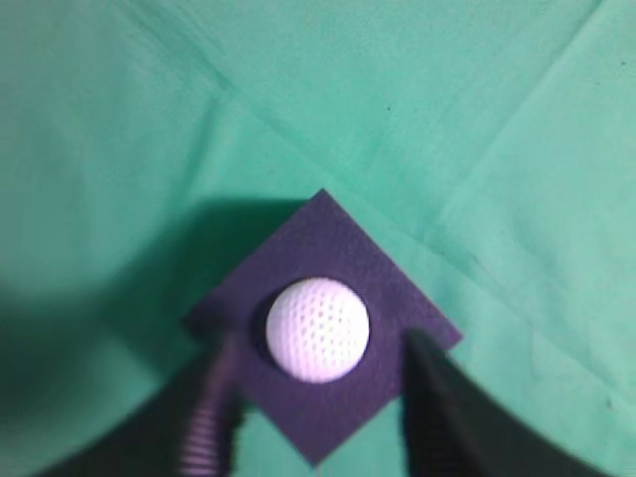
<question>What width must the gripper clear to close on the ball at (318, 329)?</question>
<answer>1.6 inches.</answer>
